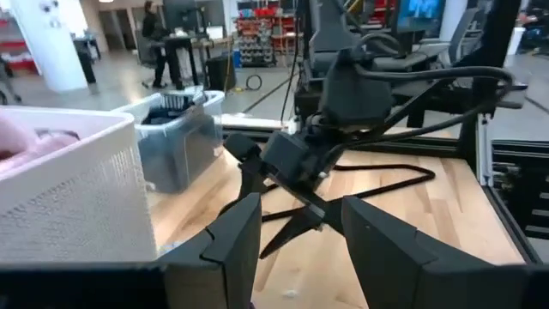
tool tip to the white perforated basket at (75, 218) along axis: 11.8 centimetres
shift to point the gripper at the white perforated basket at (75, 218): Left: 19.4 centimetres / down: 8.2 centimetres
